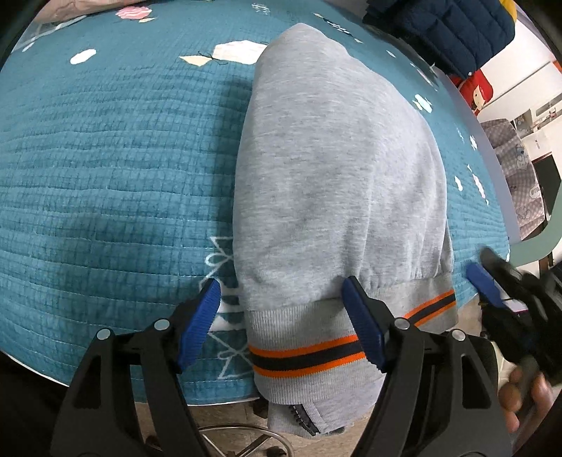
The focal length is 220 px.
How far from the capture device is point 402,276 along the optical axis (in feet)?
0.473

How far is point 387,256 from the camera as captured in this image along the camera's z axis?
0.451ft

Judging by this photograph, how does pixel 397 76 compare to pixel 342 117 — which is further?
pixel 397 76

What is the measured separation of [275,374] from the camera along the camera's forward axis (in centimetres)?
10.4

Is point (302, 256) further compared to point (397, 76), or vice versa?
point (397, 76)

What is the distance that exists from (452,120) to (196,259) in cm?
93.6

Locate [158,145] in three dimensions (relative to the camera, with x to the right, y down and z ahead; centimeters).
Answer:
(-9.3, -6.2, 13.6)

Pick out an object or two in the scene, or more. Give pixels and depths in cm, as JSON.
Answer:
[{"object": "blue mat", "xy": [105, 158], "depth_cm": 11.6}, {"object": "gray sweater", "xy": [337, 183], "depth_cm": 12.1}]

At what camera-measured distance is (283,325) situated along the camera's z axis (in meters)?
0.109

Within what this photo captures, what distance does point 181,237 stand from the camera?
128mm

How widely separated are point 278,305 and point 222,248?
2.07 inches

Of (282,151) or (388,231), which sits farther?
(388,231)

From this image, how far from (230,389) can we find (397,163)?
0.204m

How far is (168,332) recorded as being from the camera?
0.218 ft

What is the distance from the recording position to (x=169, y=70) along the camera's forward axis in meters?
0.158

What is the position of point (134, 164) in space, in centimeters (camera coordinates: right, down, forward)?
(-10.7, -4.5, 12.6)

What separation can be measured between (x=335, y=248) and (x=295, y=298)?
0.036m

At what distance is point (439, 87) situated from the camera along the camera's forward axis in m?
0.715
